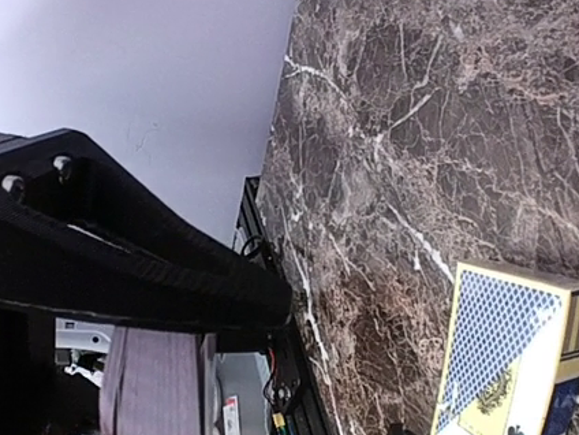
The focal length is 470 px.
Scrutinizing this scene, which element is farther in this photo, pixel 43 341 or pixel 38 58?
pixel 38 58

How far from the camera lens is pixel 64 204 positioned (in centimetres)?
10.7

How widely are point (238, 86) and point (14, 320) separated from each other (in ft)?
1.506

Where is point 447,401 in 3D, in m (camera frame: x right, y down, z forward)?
(0.075, 0.084, 0.198)

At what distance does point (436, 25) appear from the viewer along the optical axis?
242mm

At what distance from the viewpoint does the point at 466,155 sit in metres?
0.224

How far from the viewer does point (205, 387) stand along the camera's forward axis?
74mm

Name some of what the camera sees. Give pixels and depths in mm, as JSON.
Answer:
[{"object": "card box", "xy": [510, 378], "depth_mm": 163}]

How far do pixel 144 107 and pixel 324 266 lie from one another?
11.53 inches

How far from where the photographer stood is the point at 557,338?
14.3cm

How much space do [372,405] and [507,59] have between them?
0.752 feet

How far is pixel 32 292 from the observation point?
2.92 inches

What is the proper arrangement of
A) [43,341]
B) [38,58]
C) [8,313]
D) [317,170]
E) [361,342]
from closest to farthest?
[8,313], [43,341], [361,342], [317,170], [38,58]

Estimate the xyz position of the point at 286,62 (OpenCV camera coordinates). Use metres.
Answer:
(-0.001, -0.167, 0.487)

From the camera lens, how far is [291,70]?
1.541 feet

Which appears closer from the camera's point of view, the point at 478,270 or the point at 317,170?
the point at 478,270

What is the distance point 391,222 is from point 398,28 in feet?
0.407

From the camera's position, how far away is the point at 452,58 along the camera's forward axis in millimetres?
230
